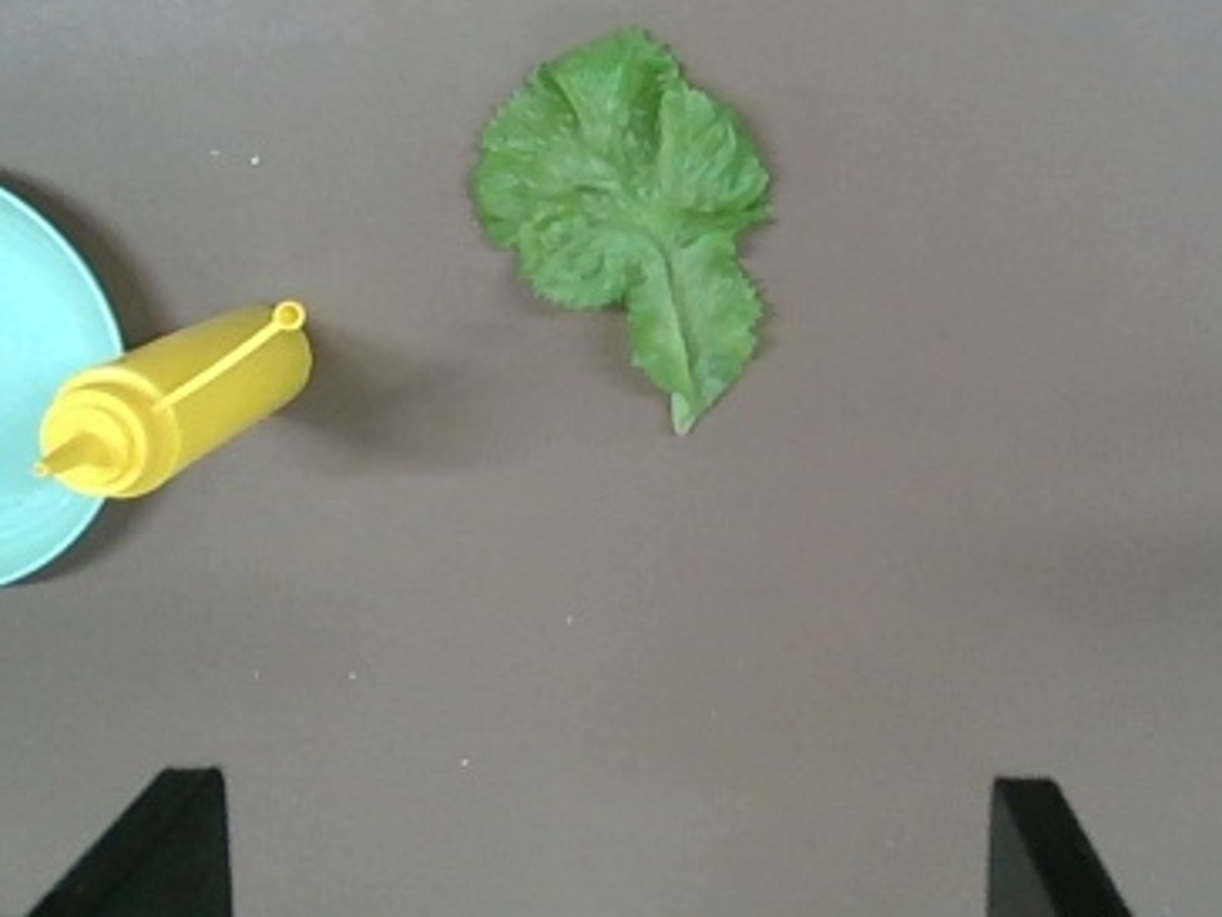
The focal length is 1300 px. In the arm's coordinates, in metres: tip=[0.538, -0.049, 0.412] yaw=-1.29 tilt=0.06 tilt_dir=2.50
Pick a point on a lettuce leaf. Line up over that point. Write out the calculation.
Lettuce leaf: at (619, 179)
Going straight down, the gripper lands at: (719, 330)
Error right in the picture ≈ -0.042 m
Error up in the picture ≈ 0.065 m
Picture right, in the arm's axes = (cos(yaw), sin(yaw)) = (cos(-1.29), sin(-1.29)) = (0.277, -0.961)
Picture up, in the arm's axes = (-sin(yaw), cos(yaw)) = (0.961, 0.277)
Move = error right · picture right + error up · picture up = -0.042 · (0.277, -0.961) + 0.065 · (0.961, 0.277) = (0.051, 0.058) m
Goal = tip + move = (0.538, -0.049) + (0.051, 0.058) = (0.589, 0.009) m
Length of the move = √(0.051² + 0.058²) = 0.077 m
Lined up before moving (within 0.02 m)? 0.077 ≥ 0.02, so no
